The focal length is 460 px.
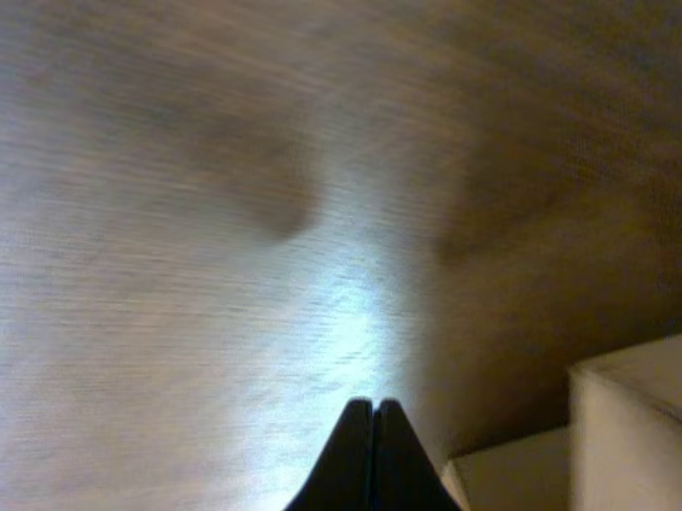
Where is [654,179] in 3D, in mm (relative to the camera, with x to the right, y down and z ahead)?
(80, -19, 111)

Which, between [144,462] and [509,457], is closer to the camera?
[144,462]

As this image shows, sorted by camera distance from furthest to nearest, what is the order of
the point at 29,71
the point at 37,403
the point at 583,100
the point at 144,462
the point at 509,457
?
the point at 509,457 → the point at 144,462 → the point at 37,403 → the point at 583,100 → the point at 29,71

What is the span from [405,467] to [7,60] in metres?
0.079

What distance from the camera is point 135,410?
12.4cm

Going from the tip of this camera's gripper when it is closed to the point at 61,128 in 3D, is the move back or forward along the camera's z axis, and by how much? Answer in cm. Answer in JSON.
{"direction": "back", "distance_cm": 2.1}

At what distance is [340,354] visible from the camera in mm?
129

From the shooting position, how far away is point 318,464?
0.066 metres

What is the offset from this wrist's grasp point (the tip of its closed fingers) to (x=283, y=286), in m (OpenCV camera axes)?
(-0.020, -0.027, 0.012)

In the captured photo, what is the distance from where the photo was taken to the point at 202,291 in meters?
0.102

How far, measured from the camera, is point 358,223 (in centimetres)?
9.9

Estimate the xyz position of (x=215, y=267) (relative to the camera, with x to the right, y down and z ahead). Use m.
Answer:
(-0.026, 0.003, 0.099)

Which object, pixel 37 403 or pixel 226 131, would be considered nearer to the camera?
pixel 226 131

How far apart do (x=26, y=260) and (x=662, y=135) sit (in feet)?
0.447

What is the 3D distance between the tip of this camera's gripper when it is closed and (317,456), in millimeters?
82

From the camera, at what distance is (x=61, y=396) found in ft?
0.375

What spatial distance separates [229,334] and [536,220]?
80mm

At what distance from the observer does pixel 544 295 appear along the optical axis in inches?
5.24

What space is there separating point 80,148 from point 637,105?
0.356ft

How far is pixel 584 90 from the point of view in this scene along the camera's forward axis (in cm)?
8.9

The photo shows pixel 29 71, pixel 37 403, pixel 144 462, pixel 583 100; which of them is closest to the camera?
pixel 29 71

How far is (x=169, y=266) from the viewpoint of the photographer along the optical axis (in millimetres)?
96

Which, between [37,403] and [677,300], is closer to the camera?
[37,403]

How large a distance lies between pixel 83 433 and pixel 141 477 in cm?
3.1

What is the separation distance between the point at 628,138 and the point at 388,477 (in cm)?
9.1

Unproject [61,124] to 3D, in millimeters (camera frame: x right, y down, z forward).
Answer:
(-42, -20, 74)

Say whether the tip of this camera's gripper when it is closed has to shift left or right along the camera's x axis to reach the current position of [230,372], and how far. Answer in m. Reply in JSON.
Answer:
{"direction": "left", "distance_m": 0.036}
